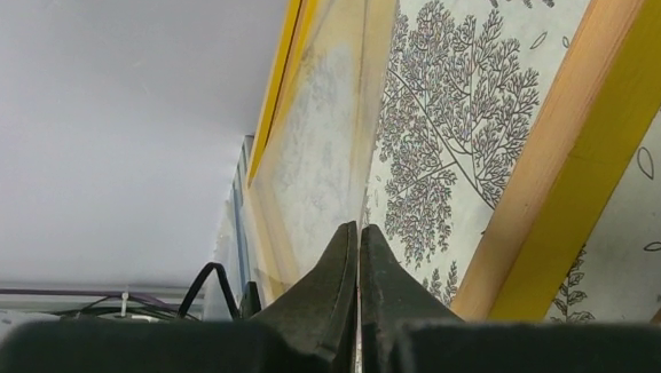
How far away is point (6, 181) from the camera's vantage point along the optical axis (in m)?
0.572

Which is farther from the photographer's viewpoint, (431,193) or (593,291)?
(431,193)

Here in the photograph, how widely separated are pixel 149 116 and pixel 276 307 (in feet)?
1.693

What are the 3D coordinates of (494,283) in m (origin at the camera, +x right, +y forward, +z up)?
(0.043, 0.129, -0.026)

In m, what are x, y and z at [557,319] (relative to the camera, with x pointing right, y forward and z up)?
(0.064, 0.136, -0.038)

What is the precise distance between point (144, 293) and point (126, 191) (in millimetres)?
184

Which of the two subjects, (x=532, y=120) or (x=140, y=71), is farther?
(x=140, y=71)

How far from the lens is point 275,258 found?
0.364 m

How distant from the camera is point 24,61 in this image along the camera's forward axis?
1.615 feet

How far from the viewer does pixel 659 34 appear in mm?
101

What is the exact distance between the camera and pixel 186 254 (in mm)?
702

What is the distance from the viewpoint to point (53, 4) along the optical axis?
0.463m

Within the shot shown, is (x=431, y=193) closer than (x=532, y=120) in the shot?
No

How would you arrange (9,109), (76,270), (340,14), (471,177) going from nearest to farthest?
(471,177) < (340,14) < (9,109) < (76,270)

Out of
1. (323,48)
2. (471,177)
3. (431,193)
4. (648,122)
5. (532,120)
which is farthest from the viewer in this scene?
(323,48)

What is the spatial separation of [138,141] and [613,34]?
1.794 ft

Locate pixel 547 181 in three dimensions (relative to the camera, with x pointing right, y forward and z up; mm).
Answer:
(52, 116, 1)

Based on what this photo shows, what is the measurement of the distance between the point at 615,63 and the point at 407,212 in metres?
0.123

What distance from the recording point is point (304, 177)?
14.28 inches

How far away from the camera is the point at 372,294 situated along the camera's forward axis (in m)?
0.089

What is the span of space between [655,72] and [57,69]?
53.3 centimetres

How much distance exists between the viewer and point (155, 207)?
2.097ft

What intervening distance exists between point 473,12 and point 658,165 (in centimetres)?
10.1
